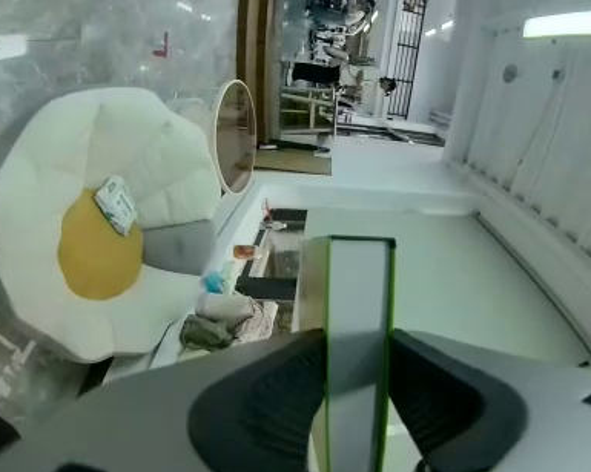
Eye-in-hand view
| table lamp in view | No |
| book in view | Yes |
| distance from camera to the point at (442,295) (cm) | 119.8 |
